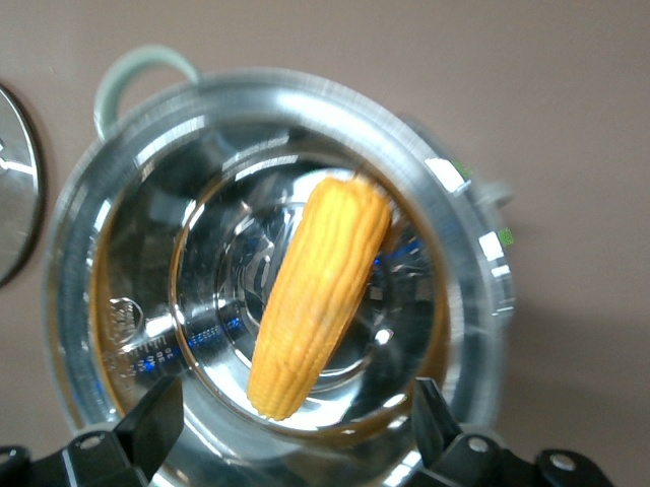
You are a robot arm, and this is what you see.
- If the pot near (478, 294) stays put, which way does the corn go to reach it, right or left?
- right
- Is the corn more than 0.1 meters wide? (Y/N)
- N
